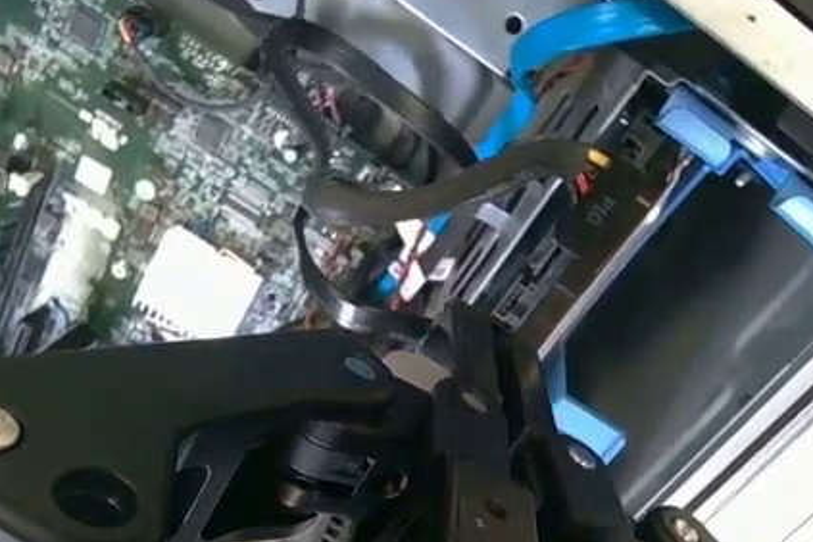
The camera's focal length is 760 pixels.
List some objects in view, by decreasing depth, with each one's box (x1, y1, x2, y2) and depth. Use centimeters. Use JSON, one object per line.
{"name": "black cable", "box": [261, 17, 477, 169], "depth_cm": 28.3}
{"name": "black cable", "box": [302, 138, 607, 227], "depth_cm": 16.3}
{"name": "blue plastic drive bracket", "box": [655, 86, 740, 173], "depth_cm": 15.5}

